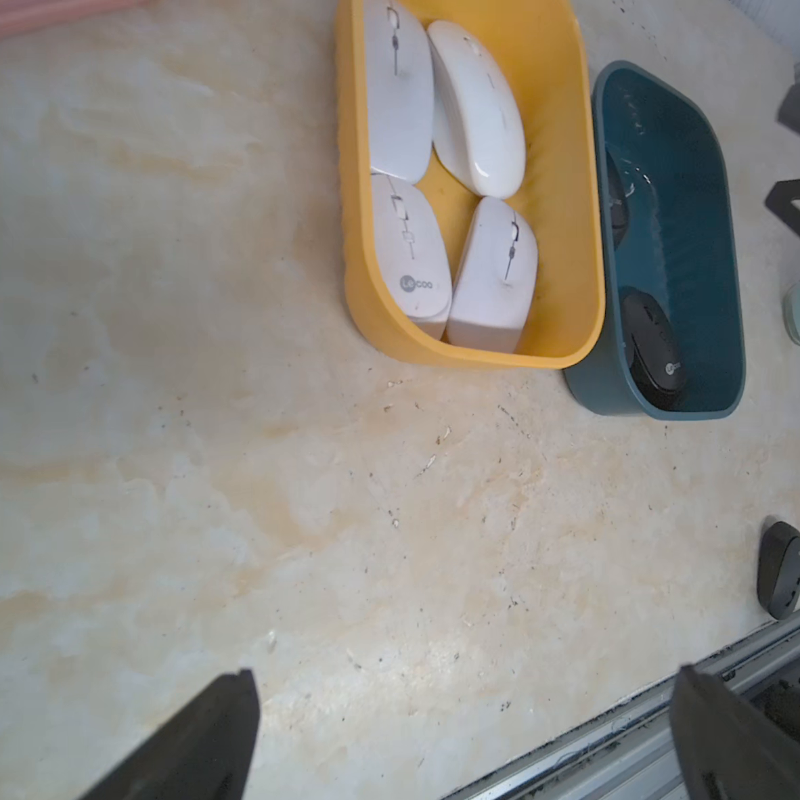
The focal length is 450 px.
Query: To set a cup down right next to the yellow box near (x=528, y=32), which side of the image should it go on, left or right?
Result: right
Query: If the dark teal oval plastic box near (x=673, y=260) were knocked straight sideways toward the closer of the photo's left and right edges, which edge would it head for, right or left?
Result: right
